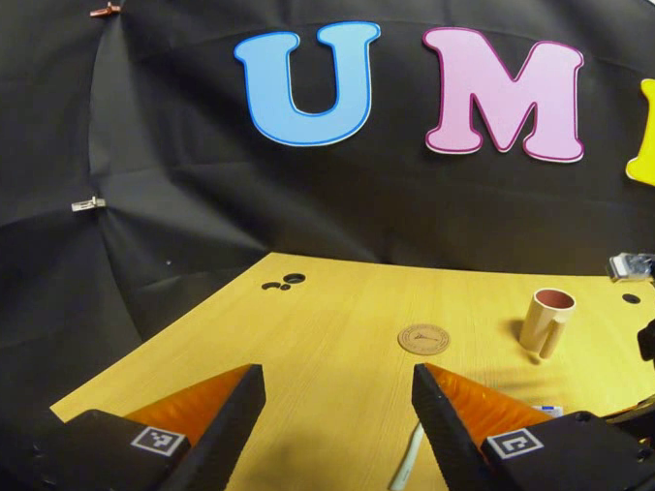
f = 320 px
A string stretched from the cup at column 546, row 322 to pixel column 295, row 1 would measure 869 mm.
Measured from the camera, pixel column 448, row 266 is 736 mm away.
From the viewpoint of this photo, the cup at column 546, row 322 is 385 mm away.
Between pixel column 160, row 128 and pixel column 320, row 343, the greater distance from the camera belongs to pixel column 160, row 128.
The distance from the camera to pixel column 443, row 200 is 642 mm.
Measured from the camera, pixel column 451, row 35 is 450 mm away.
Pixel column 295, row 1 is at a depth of 480 mm.
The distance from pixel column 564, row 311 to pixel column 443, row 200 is 376 mm.
